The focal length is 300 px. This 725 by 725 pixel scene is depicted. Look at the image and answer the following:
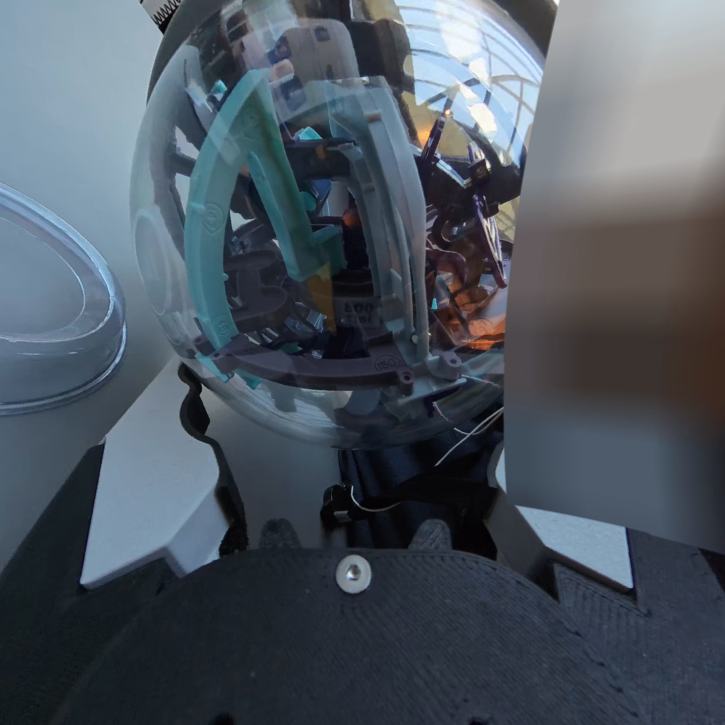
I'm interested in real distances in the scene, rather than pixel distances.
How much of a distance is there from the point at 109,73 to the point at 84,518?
1.350 ft

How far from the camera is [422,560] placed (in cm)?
5.2

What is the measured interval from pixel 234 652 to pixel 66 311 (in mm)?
178

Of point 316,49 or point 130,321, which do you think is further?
point 130,321

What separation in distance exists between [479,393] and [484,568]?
5.9 centimetres

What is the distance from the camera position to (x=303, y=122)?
75mm

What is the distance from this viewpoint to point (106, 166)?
221 mm

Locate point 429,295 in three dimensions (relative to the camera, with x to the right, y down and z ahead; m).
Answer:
(0.020, -0.020, 0.089)

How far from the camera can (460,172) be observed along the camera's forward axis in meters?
0.084

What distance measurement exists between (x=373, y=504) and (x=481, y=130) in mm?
257

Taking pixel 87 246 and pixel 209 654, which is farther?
pixel 87 246

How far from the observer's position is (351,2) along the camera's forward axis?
0.072 m

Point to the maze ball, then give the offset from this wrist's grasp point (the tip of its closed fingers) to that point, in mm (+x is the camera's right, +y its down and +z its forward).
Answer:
(333, 235), offset (-7, -20, -71)

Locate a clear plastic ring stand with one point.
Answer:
(59,313)

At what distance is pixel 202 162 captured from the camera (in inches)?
2.97

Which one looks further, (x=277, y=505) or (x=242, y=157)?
(x=277, y=505)

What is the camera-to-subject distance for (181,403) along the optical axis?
9.2cm

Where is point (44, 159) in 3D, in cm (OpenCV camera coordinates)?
(-18.6, -11.8, 17.8)

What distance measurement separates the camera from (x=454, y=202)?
8.5 cm
